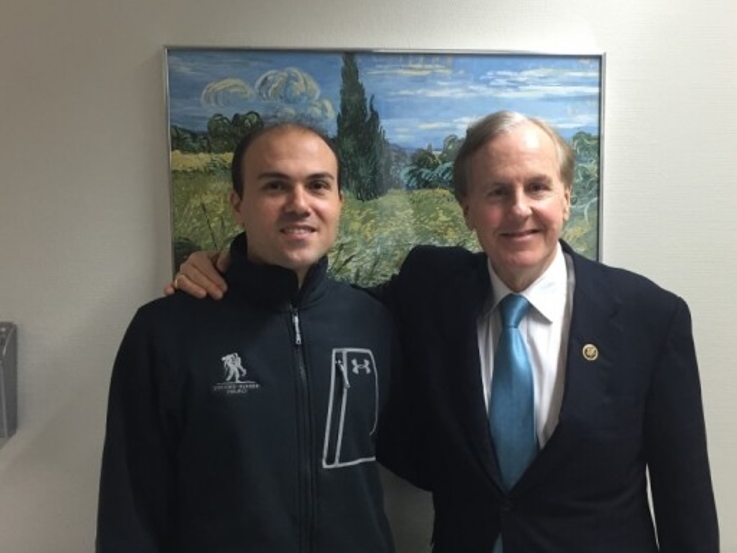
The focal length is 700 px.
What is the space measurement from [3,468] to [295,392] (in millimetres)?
809

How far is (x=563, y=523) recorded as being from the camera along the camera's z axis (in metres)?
1.25

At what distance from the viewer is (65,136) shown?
1541 mm

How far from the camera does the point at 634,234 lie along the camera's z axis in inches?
65.7

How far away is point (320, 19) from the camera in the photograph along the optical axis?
1.56 metres

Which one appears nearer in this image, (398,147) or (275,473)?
(275,473)

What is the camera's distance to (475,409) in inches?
50.2

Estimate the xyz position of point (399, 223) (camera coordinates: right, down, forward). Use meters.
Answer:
(0.07, -0.12, 1.61)

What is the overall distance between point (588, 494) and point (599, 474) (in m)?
0.04

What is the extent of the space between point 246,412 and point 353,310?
284mm

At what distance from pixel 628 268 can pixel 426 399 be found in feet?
2.17

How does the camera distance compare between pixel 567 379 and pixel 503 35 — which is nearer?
pixel 567 379

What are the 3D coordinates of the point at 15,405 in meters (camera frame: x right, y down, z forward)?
(-0.78, 0.28, 1.56)

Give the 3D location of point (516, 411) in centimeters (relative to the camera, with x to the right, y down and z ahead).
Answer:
(27, 25, 127)

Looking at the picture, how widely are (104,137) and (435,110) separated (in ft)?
2.41

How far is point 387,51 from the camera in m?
1.57

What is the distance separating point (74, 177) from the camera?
5.08 ft

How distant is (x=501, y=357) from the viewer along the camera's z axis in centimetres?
130

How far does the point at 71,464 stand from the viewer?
1594mm

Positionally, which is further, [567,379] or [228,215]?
[228,215]

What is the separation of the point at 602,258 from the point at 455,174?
0.48 metres
